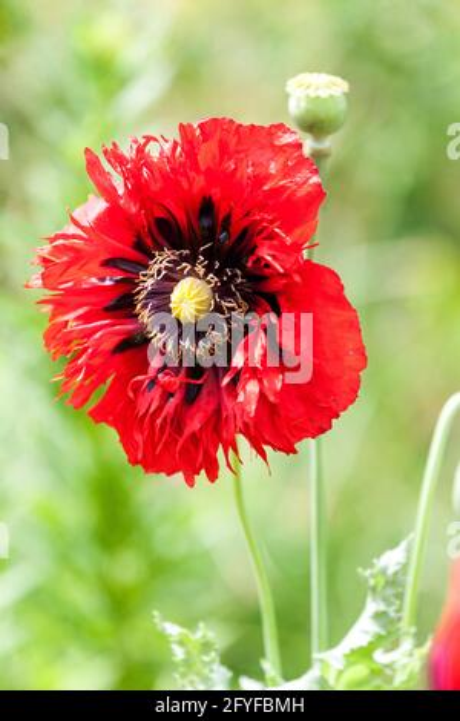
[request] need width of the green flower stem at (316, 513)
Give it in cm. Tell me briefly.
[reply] 0.4 cm wide.
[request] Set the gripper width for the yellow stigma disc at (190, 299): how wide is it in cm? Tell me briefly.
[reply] Probably around 1.2 cm.
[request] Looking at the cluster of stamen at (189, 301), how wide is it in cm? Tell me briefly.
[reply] I'd say 3.2 cm.
